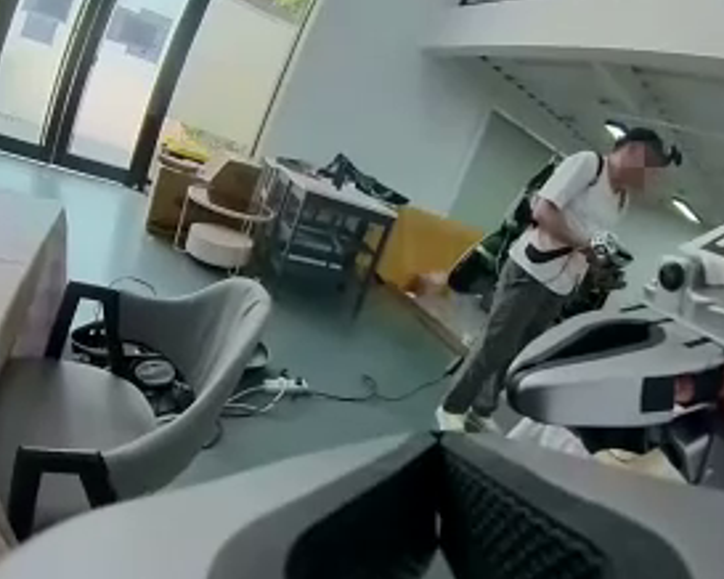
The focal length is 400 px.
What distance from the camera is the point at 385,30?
11.628 ft

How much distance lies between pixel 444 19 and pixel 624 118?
2.24 meters

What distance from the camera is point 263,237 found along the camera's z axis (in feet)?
10.43

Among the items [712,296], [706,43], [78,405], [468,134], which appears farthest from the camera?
[468,134]

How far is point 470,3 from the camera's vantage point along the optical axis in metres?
3.47

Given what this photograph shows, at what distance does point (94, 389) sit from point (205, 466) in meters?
0.59

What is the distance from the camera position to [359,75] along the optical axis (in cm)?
369.5

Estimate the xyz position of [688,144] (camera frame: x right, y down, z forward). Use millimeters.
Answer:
(3333, -1448, 3102)

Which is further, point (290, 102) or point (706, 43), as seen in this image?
point (290, 102)

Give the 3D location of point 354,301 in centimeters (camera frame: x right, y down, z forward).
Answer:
(-6.8, 9.9, 329.9)

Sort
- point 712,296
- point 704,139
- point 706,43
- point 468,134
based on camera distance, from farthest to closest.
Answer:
point 468,134, point 704,139, point 706,43, point 712,296

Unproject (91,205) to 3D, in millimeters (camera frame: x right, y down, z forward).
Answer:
(-2128, -593, 2880)

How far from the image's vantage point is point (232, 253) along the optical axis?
2762 millimetres

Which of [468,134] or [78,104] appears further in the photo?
[468,134]

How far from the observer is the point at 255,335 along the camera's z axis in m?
0.71

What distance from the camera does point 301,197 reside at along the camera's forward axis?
259.1 cm

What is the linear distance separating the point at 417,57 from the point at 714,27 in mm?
2959

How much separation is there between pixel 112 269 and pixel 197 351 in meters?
1.79

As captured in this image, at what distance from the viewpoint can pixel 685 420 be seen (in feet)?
0.55

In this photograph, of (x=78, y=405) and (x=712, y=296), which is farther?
(x=78, y=405)

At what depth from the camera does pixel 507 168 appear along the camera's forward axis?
4961mm

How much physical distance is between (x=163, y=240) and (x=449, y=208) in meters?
3.28

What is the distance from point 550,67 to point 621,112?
0.97 m
